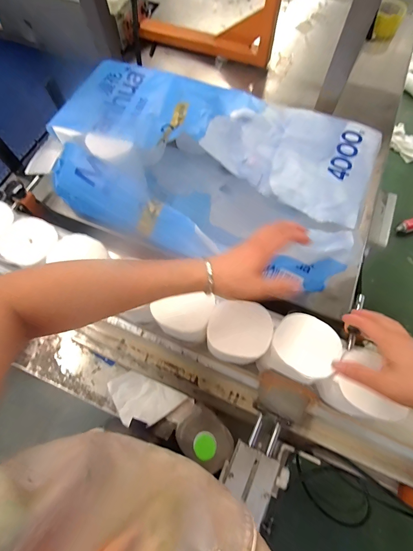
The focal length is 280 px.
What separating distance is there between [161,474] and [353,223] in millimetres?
436

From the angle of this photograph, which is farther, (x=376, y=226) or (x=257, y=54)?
(x=257, y=54)

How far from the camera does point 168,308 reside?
0.411 m

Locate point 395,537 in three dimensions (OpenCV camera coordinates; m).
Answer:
(0.755, 1.050, 1.130)

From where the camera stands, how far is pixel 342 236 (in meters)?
0.450

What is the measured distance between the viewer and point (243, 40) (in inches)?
29.80

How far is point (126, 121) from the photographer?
0.561 meters

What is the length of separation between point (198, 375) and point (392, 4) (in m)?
1.149

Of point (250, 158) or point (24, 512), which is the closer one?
point (24, 512)

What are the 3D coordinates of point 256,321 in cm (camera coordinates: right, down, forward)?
(7.3, 6.6, 40.6)

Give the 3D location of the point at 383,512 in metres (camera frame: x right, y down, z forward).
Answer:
(0.751, 1.002, 1.196)

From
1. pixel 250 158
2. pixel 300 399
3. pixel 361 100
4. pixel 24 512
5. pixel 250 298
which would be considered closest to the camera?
pixel 24 512

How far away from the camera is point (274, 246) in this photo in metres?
0.332

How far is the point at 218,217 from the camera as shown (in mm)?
627

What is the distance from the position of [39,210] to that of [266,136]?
50.0cm

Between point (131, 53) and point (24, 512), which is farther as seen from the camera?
point (131, 53)

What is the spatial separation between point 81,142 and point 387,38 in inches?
37.31

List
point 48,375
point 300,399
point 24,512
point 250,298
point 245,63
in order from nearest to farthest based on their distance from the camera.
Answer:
1. point 24,512
2. point 250,298
3. point 300,399
4. point 48,375
5. point 245,63

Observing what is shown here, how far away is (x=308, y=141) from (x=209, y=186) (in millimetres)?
225

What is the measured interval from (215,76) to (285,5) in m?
0.408

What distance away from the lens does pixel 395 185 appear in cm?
160.1

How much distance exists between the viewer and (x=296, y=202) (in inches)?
19.60

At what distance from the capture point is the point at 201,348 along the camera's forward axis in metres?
0.504
